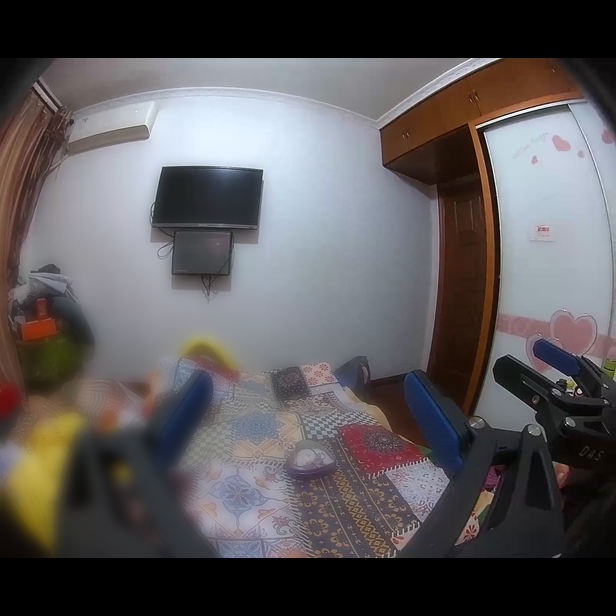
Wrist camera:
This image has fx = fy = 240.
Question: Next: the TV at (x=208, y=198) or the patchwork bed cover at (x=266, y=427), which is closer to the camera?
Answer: patchwork bed cover

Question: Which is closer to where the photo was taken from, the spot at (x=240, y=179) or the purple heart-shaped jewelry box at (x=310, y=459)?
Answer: purple heart-shaped jewelry box at (x=310, y=459)

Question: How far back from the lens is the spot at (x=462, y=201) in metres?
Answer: 1.67

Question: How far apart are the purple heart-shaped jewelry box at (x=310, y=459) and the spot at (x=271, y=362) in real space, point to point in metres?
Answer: 1.29

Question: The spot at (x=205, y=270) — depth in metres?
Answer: 1.37

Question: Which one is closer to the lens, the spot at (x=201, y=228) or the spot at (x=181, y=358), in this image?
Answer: spot at (x=181, y=358)

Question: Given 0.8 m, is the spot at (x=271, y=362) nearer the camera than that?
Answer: No

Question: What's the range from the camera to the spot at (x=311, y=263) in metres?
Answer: 1.68

